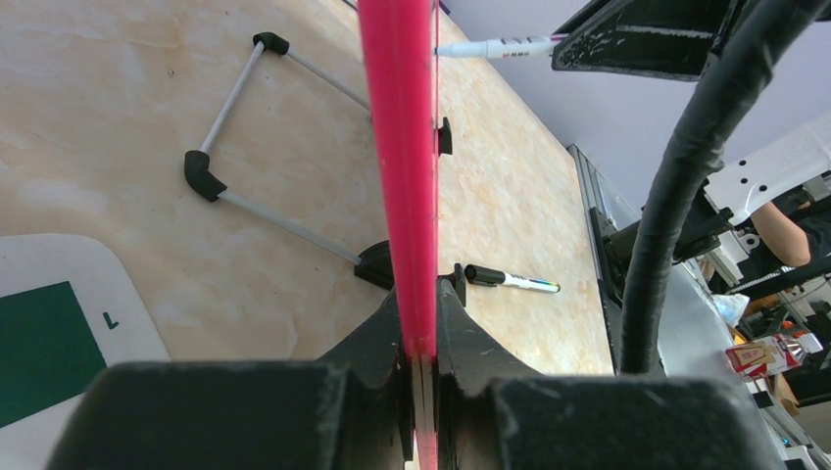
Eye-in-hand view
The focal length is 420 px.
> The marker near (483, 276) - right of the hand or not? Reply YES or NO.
YES
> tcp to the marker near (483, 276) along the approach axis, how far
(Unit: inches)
4.1 inches
